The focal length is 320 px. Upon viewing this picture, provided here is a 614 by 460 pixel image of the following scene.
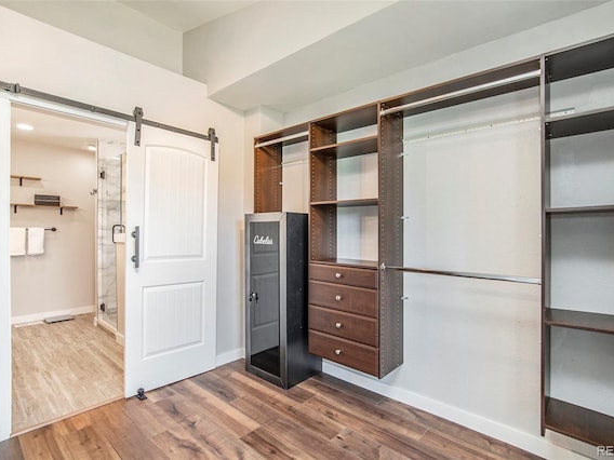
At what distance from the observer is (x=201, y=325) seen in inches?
120

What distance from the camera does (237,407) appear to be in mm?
2432

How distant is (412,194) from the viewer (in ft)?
7.87

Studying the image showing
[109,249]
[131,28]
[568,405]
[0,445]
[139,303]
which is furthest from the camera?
[109,249]

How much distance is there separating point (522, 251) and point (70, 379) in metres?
3.75

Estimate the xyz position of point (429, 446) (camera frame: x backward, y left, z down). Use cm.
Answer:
(-194, -76, 134)

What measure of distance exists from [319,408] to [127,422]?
4.37 feet

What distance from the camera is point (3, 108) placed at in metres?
2.07

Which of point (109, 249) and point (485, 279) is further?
point (109, 249)

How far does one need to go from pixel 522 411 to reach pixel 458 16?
2384 millimetres

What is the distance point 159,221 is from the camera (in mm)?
2772

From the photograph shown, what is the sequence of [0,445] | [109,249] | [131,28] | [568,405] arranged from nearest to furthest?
1. [568,405]
2. [0,445]
3. [131,28]
4. [109,249]

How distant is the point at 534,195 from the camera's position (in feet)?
6.15

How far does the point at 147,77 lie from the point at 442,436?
349cm

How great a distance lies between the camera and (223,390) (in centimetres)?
270

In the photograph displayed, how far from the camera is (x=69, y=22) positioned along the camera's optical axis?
2.91m

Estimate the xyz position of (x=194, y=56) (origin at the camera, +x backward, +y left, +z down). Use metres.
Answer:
(-3.38, 1.16, -1.80)

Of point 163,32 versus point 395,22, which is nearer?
point 395,22

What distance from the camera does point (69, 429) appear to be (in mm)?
2188

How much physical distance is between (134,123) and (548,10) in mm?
2898

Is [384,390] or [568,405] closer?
[568,405]

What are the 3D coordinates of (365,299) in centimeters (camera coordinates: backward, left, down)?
(-224, -42, 49)

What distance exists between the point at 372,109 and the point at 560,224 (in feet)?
4.58
